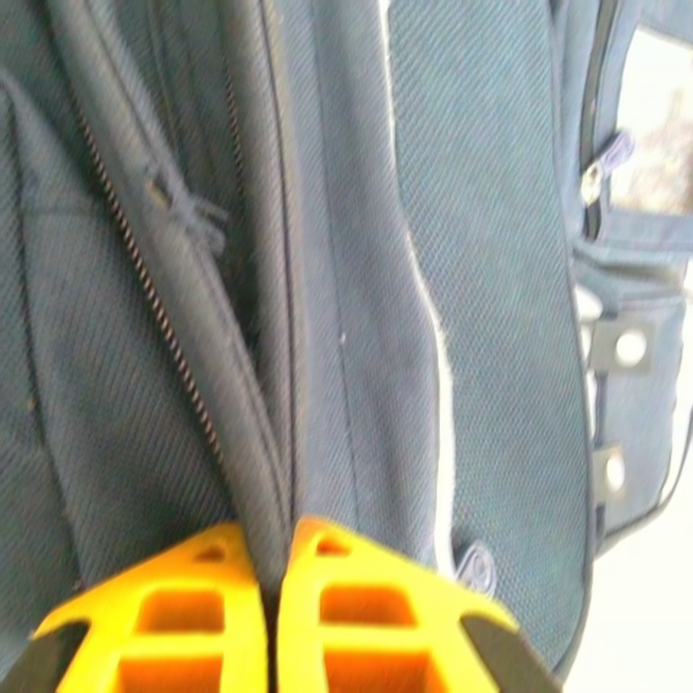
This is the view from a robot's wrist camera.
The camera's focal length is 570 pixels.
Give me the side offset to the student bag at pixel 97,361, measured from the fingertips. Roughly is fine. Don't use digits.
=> Left: twenty-seven millimetres.
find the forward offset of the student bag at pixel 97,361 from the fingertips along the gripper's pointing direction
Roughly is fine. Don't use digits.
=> Eight millimetres.
